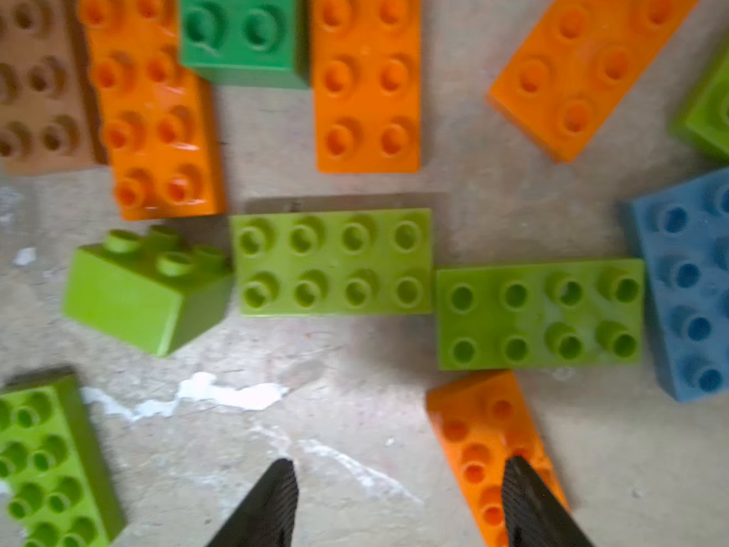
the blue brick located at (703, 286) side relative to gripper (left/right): right
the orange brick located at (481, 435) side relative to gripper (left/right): right
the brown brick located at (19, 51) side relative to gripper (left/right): left
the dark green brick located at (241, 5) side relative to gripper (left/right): left
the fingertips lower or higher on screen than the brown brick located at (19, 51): lower
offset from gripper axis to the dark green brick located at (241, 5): 4 cm to the left, 10 cm up
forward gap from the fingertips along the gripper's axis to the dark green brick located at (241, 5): 6 cm
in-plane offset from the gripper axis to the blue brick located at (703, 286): 9 cm to the right, 3 cm up
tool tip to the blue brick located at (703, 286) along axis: 4 cm
